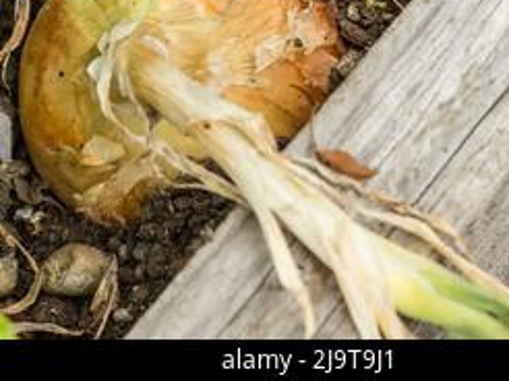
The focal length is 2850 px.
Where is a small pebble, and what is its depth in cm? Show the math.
Position in the image: (75, 270)
Edges: (44, 282), (108, 257)
Apparent size = √((108 - 44)² + (282 - 257)²) = 69 px
True size ≈ 1.9 cm
Distance = focal length · true size / apparent size = 2850 · 1.9 / 69 = 78.5 cm
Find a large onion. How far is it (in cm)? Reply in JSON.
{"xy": [216, 98], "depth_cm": 73.3}
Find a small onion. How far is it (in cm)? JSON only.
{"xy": [183, 19], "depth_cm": 75.9}
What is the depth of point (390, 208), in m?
0.715
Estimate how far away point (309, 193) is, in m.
0.706
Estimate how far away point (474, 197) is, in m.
0.723
